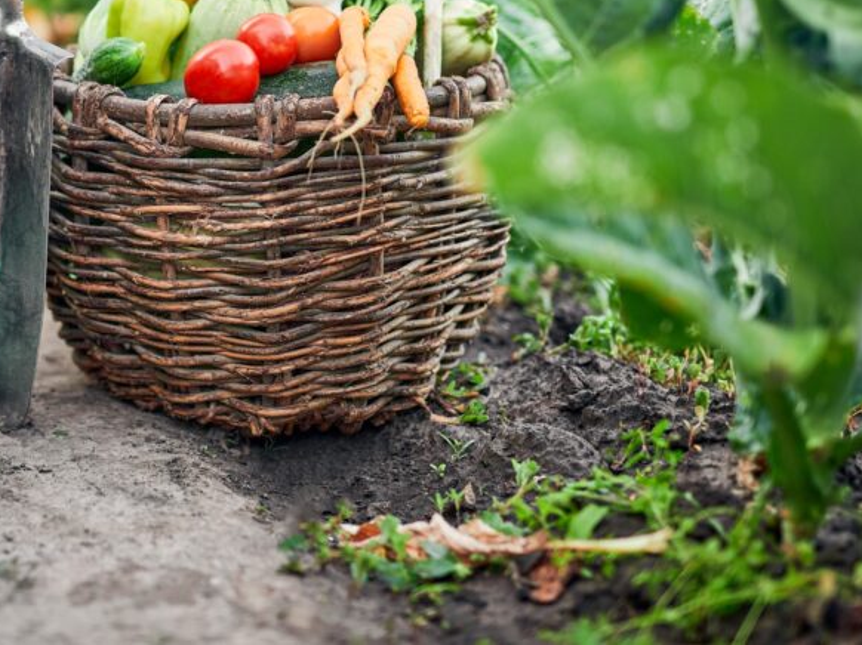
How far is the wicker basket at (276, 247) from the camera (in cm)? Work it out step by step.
Edge pixels: (46, 241), (508, 241)
Physical size ≈ 31.7 cm
Size in pixels = 508 − 46 = 462 px
Focal length ≈ 3490 px
Depth = focal length × physical size / size in pixels = 3490 × 31.7 / 462 = 239.5 cm
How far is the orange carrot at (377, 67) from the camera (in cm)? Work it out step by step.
Edge pixels: (411, 6), (344, 132)
Physical size ≈ 9.7 cm
Size in pixels = √((411 − 344)² + (132 − 6)²) = 143 px
Depth = focal length × physical size / size in pixels = 3490 × 9.7 / 143 = 236.7 cm
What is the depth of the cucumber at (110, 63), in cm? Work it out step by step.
Edge pixels: (83, 55), (141, 67)
Physical size ≈ 4.1 cm
Size in pixels = √((141 − 83)² + (67 − 55)²) = 59 px
Depth = focal length × physical size / size in pixels = 3490 × 4.1 / 59 = 242.5 cm
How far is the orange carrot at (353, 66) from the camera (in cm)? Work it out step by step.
Edge pixels: (350, 6), (343, 125)
Physical size ≈ 8.1 cm
Size in pixels = √((350 − 343)² + (125 − 6)²) = 119 px
Depth = focal length × physical size / size in pixels = 3490 × 8.1 / 119 = 237.6 cm
